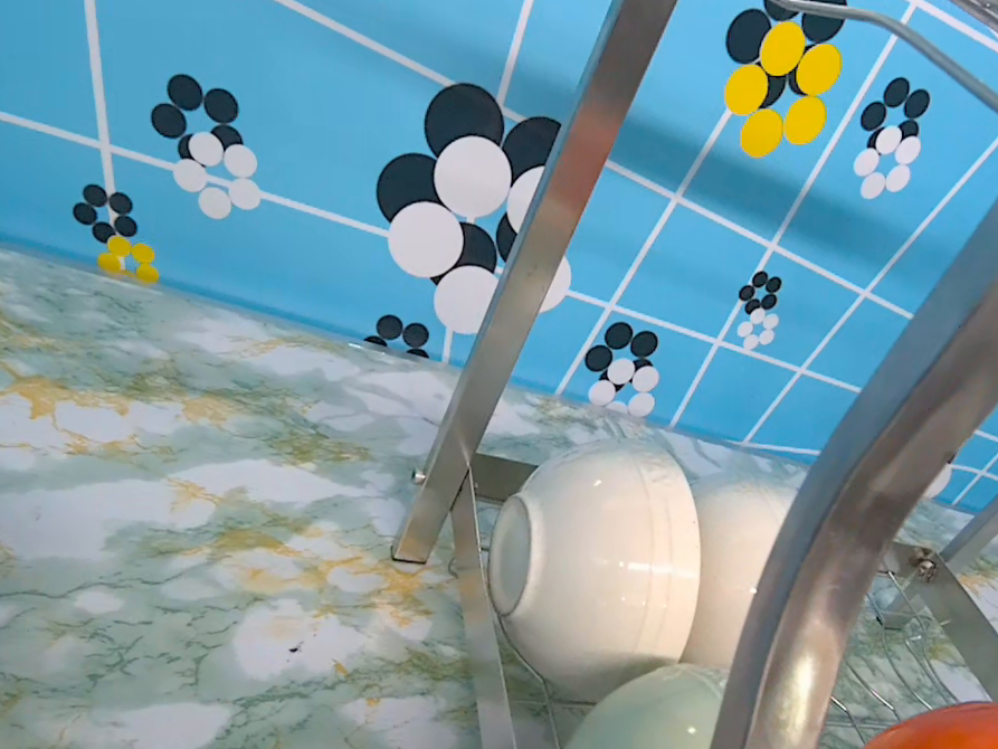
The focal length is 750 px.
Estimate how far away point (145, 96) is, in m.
0.481
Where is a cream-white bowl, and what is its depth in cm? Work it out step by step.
Pixel: (592, 565)
Opposite edges: (497, 615), (696, 520)
Span in pixels = √((696 − 497)² + (615 − 520)²) = 221 px
True span ≈ 9.5 cm
Distance from the camera = focal length × true span ÷ span in pixels = 750 × 9.5 ÷ 221 = 32.2 cm
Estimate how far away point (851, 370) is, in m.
0.748
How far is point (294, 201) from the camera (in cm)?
53.9
